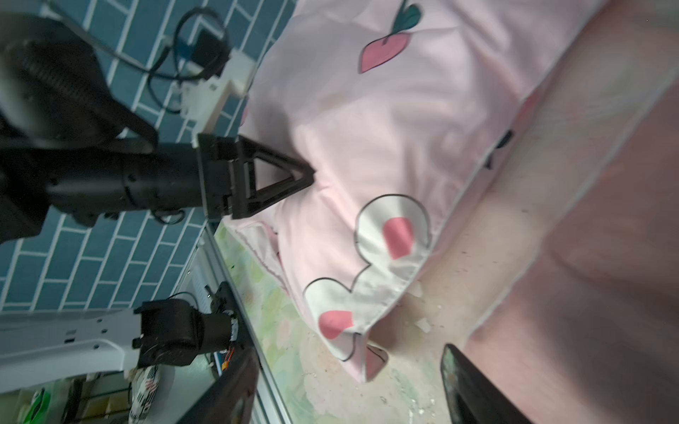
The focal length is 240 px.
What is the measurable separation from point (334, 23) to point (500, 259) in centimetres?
27.2

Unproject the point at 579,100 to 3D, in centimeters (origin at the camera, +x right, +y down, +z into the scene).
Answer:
(19.9, -9.1, 19.8)

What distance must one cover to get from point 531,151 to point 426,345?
19.5 centimetres

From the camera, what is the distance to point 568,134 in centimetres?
19.8

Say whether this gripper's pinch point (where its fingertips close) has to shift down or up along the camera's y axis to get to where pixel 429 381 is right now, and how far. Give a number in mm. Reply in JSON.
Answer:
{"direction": "down", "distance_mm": 98}

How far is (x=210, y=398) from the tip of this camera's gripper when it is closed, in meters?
0.046

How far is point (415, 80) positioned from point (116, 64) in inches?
21.06

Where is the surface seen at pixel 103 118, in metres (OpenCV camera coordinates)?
(-0.161, -0.062, 0.161)

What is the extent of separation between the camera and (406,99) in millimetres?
175

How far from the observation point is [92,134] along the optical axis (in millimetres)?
163

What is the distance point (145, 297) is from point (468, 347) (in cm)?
79.0

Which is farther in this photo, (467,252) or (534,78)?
(467,252)

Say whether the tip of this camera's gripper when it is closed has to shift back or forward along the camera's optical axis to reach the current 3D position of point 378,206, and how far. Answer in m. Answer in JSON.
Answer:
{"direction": "forward", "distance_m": 0.082}

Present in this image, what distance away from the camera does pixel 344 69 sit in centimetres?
22.2

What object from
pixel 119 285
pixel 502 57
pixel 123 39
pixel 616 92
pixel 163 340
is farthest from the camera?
pixel 119 285

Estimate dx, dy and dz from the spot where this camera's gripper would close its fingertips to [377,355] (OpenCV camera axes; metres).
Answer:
(0.036, 0.076, 0.139)

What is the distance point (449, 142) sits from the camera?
0.168 metres

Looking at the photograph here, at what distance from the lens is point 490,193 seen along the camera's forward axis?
22.7cm

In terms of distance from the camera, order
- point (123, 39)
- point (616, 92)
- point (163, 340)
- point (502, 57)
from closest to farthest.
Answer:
point (502, 57)
point (616, 92)
point (163, 340)
point (123, 39)

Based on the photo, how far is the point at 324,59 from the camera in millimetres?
245

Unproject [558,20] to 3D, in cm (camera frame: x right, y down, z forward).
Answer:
(14.4, -12.1, 15.7)

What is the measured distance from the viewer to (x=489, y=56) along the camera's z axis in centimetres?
16.2

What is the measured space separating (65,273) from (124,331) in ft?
1.230

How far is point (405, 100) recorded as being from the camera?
176 millimetres

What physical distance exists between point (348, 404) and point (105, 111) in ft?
1.117

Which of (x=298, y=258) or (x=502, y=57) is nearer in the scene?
(x=502, y=57)

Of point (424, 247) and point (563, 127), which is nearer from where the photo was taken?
point (424, 247)
